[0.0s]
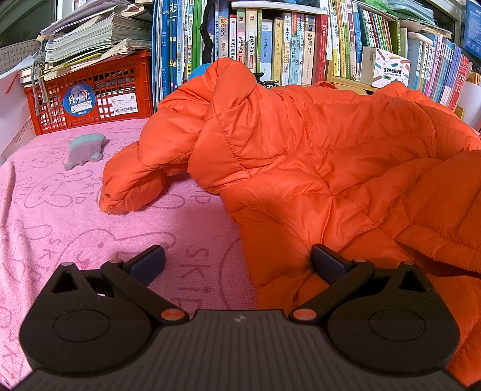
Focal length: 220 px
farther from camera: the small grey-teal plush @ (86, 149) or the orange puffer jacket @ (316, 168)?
The small grey-teal plush.
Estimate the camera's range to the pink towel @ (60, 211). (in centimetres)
Approx. 18.0 cm.
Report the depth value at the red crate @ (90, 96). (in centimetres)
Approx. 37.0 cm.
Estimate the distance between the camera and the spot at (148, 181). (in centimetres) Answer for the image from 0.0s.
Approx. 15.0 cm.
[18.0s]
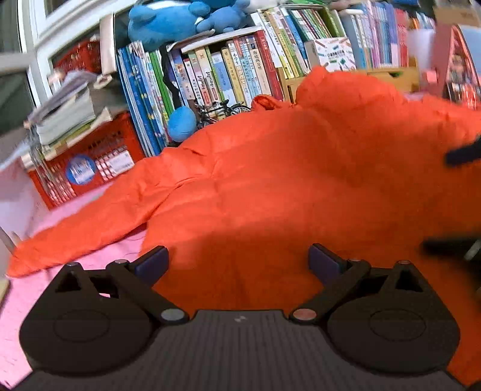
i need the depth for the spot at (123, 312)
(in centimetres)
Approx. 5.5 cm.
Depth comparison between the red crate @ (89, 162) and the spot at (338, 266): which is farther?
The red crate @ (89, 162).
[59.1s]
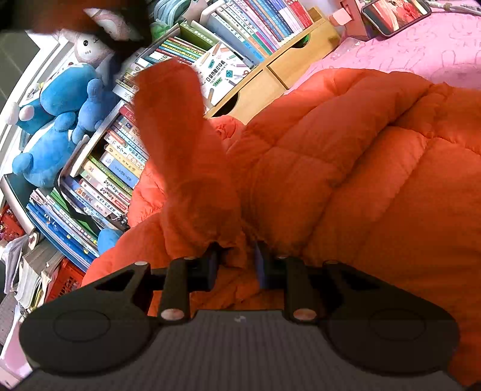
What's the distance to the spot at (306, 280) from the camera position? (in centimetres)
Approx. 7.7 cm.
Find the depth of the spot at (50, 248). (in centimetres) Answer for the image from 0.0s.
Approx. 14.1 cm.
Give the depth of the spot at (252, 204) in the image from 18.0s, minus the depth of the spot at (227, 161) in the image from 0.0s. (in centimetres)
5.2 cm.
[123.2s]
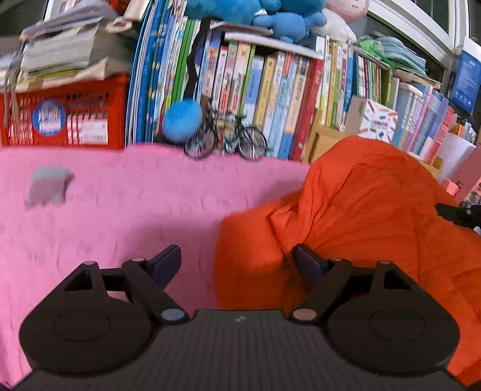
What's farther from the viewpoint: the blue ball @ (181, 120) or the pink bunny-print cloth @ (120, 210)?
The blue ball.
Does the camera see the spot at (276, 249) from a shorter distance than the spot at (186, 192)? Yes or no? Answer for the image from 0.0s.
Yes.
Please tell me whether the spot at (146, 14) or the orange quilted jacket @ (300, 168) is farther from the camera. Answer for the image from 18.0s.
The spot at (146, 14).
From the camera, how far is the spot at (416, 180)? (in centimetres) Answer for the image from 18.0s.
Approx. 15.9 cm.
